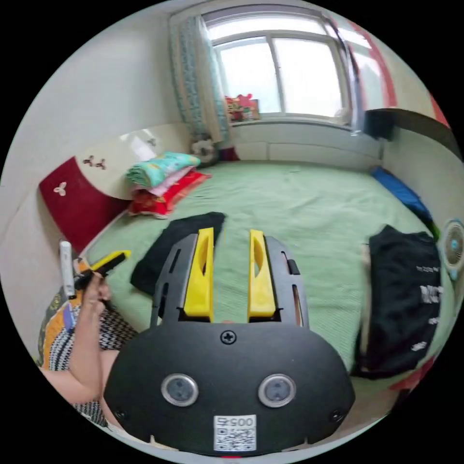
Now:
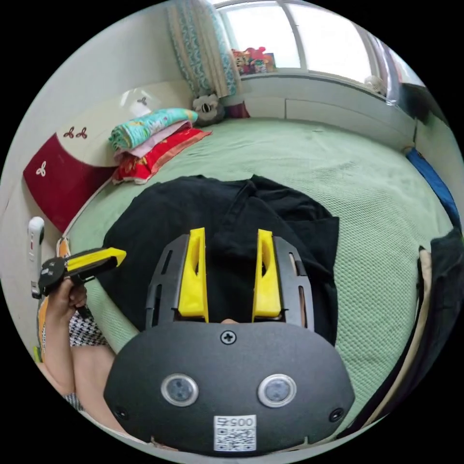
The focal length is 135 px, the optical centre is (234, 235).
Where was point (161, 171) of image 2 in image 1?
[177, 209]
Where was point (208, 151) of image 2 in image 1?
[212, 195]
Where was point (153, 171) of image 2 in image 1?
[169, 209]
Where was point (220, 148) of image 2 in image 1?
[221, 192]
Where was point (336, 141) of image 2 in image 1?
[307, 179]
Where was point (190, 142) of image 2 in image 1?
[195, 184]
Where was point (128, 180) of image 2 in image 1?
[147, 213]
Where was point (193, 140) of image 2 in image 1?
[197, 182]
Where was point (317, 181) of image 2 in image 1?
[289, 216]
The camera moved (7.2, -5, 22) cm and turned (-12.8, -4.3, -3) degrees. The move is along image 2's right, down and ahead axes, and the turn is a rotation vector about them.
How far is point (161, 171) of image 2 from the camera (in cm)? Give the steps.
Same point in image 1: (177, 209)
Lens distortion: too large to triangulate
Estimated depth ≈ 60.2 cm
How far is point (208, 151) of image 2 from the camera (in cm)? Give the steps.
Same point in image 1: (212, 195)
Lens distortion: too large to triangulate
Estimated depth ≈ 61.3 cm
